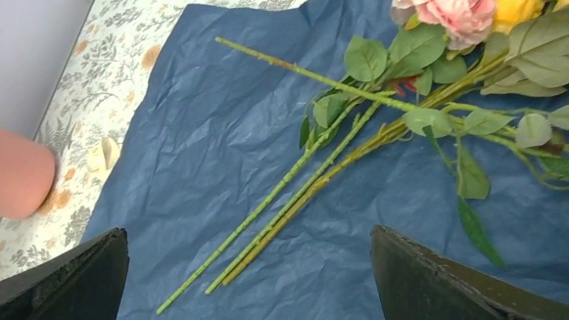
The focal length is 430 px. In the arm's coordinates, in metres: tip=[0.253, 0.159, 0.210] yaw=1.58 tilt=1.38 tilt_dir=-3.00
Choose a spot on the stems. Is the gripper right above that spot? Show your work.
Stems: at (285, 213)
Spot straight below the gripper: (406, 315)
Error right in the image ~ -0.087 m
Error up in the image ~ 0.092 m
Image right, in the arm's axes = (cos(yaw), sin(yaw)) = (cos(1.58), sin(1.58)) = (-0.009, 1.000)
Image up, in the arm's axes = (-sin(yaw), cos(yaw)) = (-1.000, -0.009)
Move = error right * image right + error up * image up = -0.087 * (-0.009, 1.000) + 0.092 * (-1.000, -0.009) = (-0.091, -0.088) m
Goal = tip + move = (0.253, 0.159) + (-0.091, -0.088) = (0.162, 0.071) m
Distance to move = sqrt((-0.091)**2 + (-0.088)**2) = 0.127 m
Lined up (within 0.02 m)? 0.127 >= 0.02, so no
